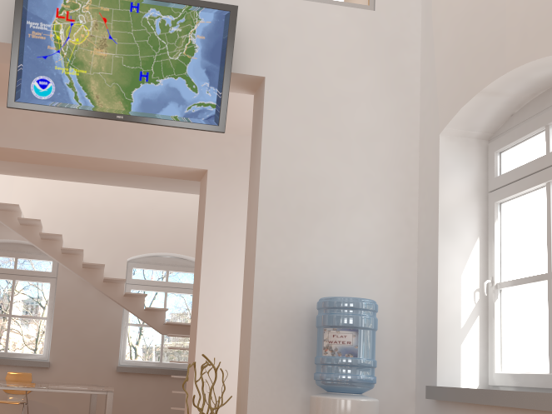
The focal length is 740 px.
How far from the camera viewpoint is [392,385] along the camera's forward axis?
15.9ft

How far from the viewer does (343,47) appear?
5266 millimetres

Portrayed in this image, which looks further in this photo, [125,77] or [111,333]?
[111,333]

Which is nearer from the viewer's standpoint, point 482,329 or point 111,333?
point 482,329

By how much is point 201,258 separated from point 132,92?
2.83 m

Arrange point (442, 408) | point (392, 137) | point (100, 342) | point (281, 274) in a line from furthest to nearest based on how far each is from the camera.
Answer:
point (100, 342), point (392, 137), point (281, 274), point (442, 408)

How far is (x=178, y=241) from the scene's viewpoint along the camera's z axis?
36.6ft

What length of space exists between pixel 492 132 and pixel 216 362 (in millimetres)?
3469

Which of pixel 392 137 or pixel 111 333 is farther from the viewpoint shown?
pixel 111 333

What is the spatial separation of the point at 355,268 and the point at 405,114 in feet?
3.83

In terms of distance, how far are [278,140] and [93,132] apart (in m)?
2.84

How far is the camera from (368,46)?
532 cm

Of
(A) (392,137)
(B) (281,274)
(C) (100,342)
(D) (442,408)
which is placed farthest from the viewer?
(C) (100,342)

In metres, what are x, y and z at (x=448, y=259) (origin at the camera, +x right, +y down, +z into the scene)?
(1.09, 0.34, 4.79)

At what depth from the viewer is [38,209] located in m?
10.7

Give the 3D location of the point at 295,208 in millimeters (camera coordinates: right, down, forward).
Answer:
(131, 12, 4932)

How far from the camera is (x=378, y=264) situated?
4994mm

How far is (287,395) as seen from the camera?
15.3 feet

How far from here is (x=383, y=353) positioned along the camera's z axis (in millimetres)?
4876

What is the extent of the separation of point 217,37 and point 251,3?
1.66 feet

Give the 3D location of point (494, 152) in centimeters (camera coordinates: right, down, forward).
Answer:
(141, -35, 491)

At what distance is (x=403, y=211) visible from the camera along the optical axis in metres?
5.12

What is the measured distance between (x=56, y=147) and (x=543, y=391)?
4.90m
